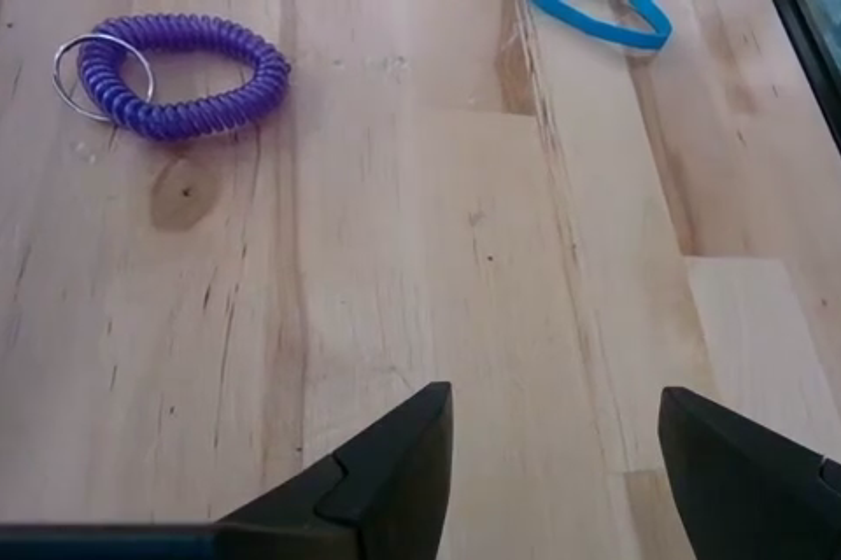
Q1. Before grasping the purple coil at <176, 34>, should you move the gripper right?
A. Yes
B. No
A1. B.

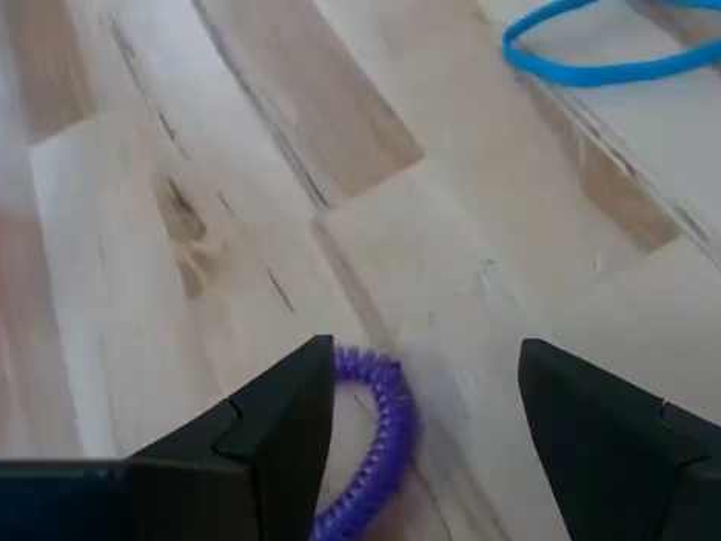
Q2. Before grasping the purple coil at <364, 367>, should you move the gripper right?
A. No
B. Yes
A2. A.

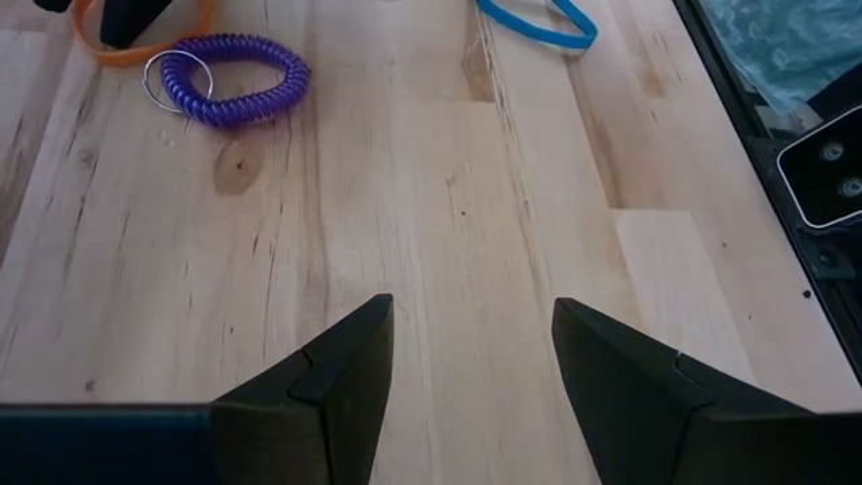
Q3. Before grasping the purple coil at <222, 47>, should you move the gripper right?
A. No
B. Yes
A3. A.

